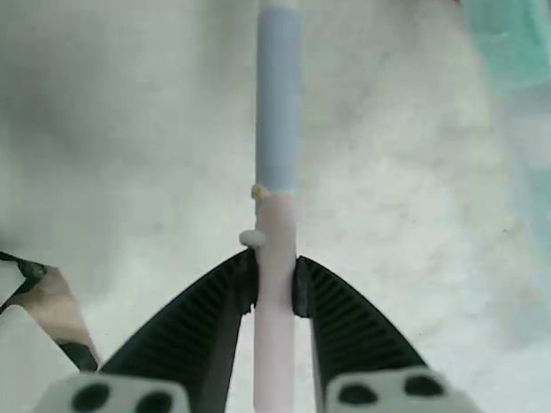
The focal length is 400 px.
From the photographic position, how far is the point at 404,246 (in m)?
0.176

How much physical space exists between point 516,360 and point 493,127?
12.6cm

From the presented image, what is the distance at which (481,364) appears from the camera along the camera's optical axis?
202mm

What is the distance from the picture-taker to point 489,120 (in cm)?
15.7

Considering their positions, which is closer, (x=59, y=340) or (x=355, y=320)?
(x=355, y=320)

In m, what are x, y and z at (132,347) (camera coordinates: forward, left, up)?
(0.089, 0.032, -0.031)

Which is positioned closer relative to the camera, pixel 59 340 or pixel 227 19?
pixel 227 19

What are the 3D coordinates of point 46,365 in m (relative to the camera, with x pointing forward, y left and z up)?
(0.187, 0.106, -0.074)

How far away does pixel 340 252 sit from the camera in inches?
6.92

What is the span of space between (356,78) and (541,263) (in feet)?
0.408

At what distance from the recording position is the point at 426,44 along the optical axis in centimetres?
14.7

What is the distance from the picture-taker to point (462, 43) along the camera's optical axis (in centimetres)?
14.7

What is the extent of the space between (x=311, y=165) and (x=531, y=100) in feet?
0.297

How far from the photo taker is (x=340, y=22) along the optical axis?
0.469 ft

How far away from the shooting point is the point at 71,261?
0.566 feet

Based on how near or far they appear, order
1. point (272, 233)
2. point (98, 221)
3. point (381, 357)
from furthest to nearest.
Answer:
1. point (98, 221)
2. point (272, 233)
3. point (381, 357)

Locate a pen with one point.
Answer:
(278,128)

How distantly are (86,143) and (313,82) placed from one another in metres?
0.090
